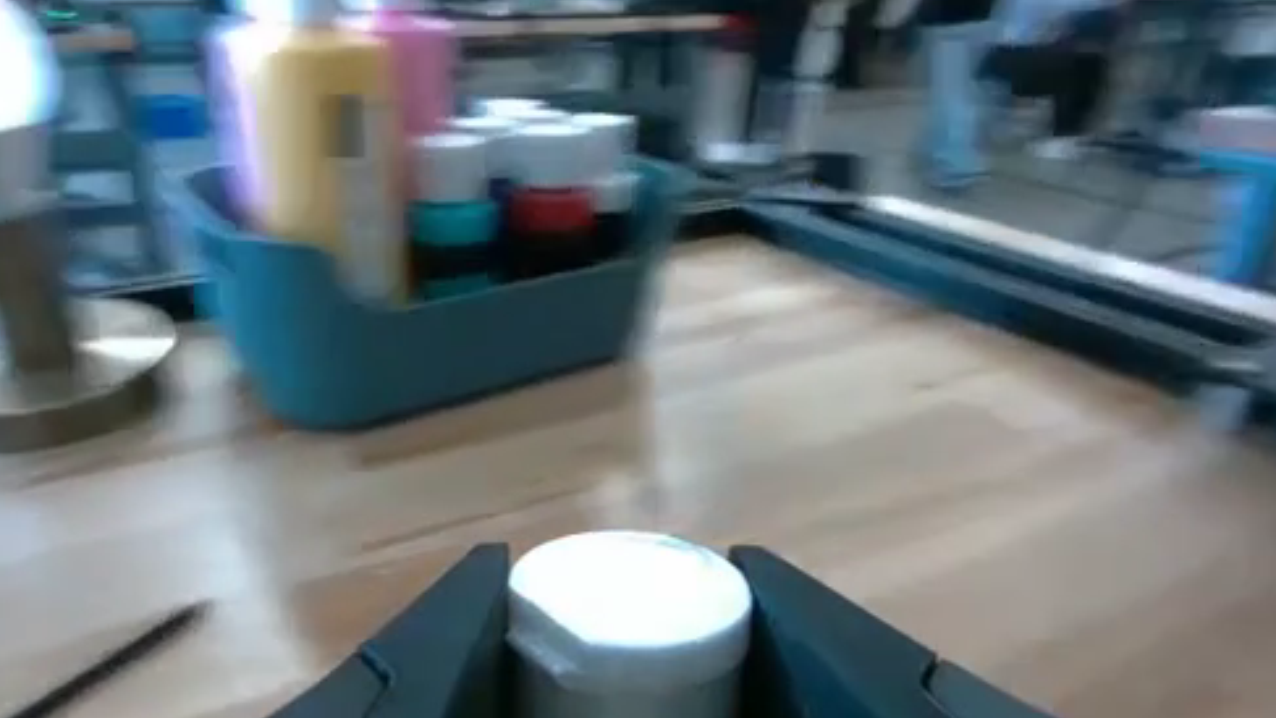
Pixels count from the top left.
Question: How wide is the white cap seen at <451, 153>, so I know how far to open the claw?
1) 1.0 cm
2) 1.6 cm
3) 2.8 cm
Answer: 3)

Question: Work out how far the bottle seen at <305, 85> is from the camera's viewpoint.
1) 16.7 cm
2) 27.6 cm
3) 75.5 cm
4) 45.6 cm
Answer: 2)

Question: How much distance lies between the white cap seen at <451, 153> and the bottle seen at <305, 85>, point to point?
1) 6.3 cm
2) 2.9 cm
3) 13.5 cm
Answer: 1)

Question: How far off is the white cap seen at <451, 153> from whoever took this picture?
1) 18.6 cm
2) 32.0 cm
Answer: 2)

